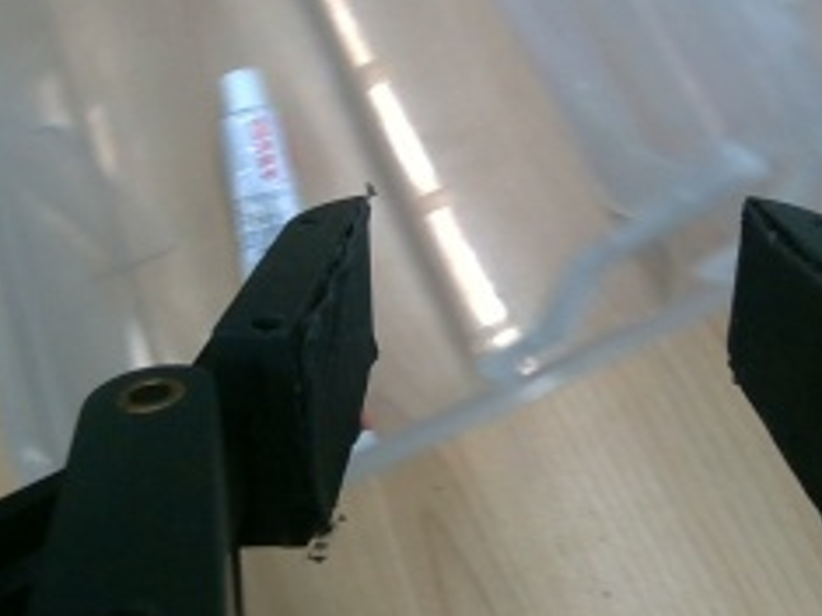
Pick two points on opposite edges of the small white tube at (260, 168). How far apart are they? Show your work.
True size ≈ 2.0 cm
Opposite edges: (230, 173), (289, 165)
Size in pixels = √((289 − 230)² + (173 − 165)²) = 60 px
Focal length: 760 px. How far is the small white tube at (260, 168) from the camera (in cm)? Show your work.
Distance = focal length × true size / size in pixels = 760 × 2.0 / 60 = 25.3 cm
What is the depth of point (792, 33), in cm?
31.6
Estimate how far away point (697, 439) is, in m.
0.253
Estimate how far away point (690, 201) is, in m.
0.283
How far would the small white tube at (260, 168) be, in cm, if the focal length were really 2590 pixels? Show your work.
Distance = focal length × true size / size in pixels = 2590 × 2.0 / 60 = 86.3 cm
